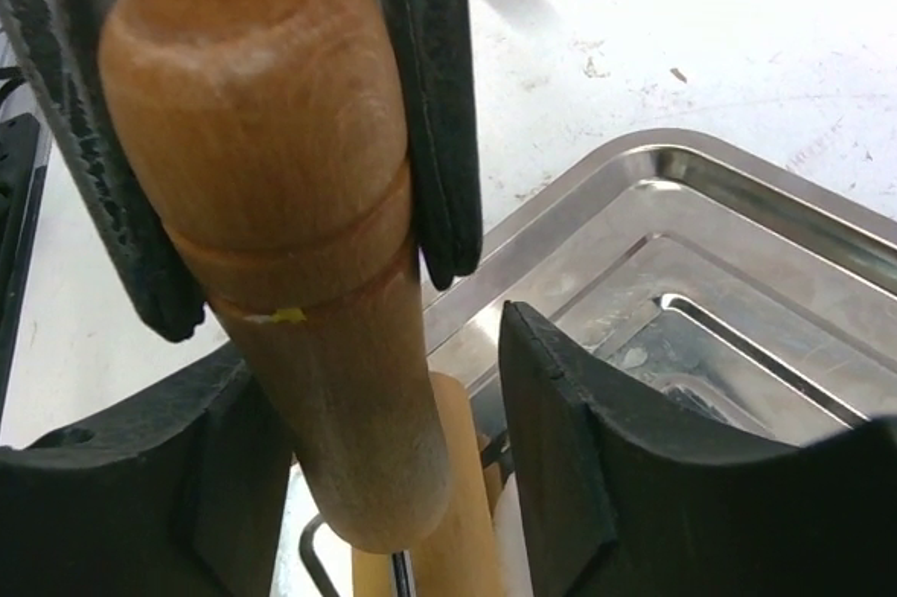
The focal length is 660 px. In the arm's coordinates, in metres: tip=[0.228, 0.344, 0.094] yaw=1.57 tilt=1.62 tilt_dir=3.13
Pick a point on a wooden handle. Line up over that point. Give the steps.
Wooden handle: pixel (264, 171)
Spot straight below the gripper: (486, 474)
Gap right in the picture ~ 0.012 m (as if seen from straight overhead; perspective puts the point's pixel left of the landing spot)
Gap up in the picture ~ -0.043 m (as if seen from straight overhead; perspective puts the point's pixel above the landing spot)
Picture right, in the arm's axes = (cos(yaw), sin(yaw)) = (cos(1.57), sin(1.57)) = (0.001, 1.000)
Picture up, in the arm's axes = (-sin(yaw), cos(yaw)) = (-1.000, 0.001)
Move = gap right * picture right + gap up * picture up = 0.012 * (0.001, 1.000) + (-0.043) * (-1.000, 0.001) = (0.043, 0.012) m
Goal = tip + move = (0.228, 0.344) + (0.043, 0.012) = (0.271, 0.356) m
Distance to move = sqrt(0.043**2 + 0.012**2) = 0.045 m
Lined up already (within 0.02 m)? 0.045 >= 0.02, so no
